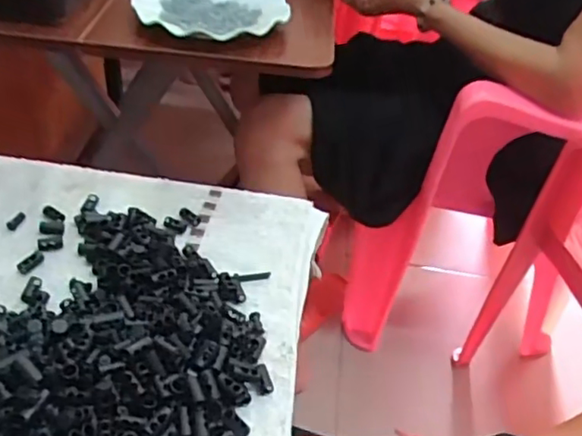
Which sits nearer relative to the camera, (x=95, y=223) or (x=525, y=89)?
(x=95, y=223)

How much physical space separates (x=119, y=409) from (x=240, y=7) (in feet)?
1.810

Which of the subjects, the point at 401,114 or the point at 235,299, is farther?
the point at 401,114

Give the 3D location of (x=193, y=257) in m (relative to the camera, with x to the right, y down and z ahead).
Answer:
(-0.072, 0.029, 0.446)

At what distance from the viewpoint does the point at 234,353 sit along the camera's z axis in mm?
385

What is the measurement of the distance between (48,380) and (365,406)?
0.843 m

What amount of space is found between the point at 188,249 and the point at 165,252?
0.023m

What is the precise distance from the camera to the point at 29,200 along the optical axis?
19.26 inches

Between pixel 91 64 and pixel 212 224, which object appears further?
pixel 91 64

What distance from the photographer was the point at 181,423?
0.342m

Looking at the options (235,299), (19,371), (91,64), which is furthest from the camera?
(91,64)

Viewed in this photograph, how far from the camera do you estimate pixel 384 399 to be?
1.085 metres

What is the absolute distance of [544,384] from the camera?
1.098 m

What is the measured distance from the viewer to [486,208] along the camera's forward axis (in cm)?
88.8

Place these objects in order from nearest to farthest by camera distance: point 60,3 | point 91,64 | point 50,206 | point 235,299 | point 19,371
point 19,371
point 235,299
point 50,206
point 60,3
point 91,64

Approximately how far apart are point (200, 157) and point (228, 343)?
1205 millimetres

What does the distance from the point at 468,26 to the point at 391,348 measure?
1.885ft

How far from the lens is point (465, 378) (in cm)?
103.9

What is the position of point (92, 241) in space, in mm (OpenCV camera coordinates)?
(-149, 18, 448)

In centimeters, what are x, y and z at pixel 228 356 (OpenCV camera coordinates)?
(-4.0, 8.7, 38.0)

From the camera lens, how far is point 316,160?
2.807 ft

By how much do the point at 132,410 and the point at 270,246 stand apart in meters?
0.180

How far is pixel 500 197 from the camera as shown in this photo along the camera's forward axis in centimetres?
84.5
